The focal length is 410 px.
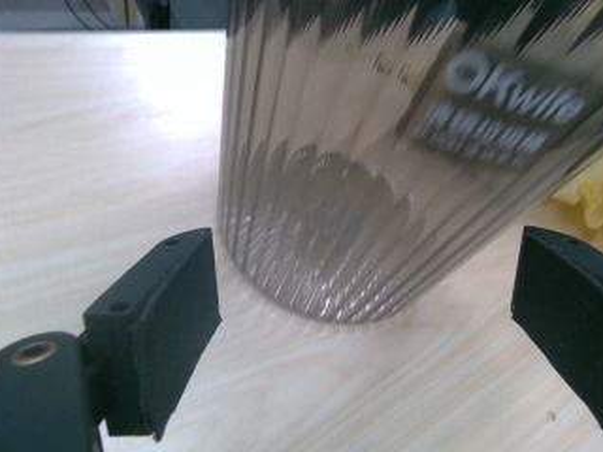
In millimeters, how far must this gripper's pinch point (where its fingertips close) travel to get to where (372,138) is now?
44

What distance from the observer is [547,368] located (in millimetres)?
291

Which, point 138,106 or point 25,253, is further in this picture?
point 138,106

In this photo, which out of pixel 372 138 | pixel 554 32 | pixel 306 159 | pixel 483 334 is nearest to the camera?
pixel 554 32

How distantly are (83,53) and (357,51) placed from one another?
0.325m

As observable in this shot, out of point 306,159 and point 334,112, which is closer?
point 334,112

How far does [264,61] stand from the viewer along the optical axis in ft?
0.481

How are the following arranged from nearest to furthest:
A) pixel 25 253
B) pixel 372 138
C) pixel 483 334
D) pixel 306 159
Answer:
pixel 372 138 → pixel 306 159 → pixel 25 253 → pixel 483 334

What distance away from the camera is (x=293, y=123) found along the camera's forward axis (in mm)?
152

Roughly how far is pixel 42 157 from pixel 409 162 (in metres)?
0.258

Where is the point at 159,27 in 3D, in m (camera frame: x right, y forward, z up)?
(-0.249, 0.733, 0.350)

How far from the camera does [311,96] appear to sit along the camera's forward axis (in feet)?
0.452

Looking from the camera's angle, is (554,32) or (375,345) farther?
(375,345)

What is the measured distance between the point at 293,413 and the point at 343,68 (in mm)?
186

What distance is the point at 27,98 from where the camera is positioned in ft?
1.019

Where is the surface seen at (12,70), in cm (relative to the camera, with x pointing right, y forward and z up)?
(-21.9, 32.3, 11.8)

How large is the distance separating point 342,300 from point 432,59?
0.154m

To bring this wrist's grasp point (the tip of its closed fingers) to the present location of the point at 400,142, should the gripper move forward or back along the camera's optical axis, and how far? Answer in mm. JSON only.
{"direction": "forward", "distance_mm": 20}

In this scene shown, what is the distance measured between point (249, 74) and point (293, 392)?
17.3 centimetres

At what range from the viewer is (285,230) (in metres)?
0.200

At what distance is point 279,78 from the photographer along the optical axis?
14.4 cm

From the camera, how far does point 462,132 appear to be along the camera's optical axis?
4.84 inches

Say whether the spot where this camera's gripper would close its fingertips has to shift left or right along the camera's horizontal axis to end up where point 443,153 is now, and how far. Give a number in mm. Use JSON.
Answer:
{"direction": "right", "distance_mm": 30}

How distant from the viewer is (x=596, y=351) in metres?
0.071

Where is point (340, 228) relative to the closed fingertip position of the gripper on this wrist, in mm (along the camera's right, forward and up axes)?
(1, 67, 6)

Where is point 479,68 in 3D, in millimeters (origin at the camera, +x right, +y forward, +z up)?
(48, 106, 42)

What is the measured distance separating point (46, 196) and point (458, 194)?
0.822ft
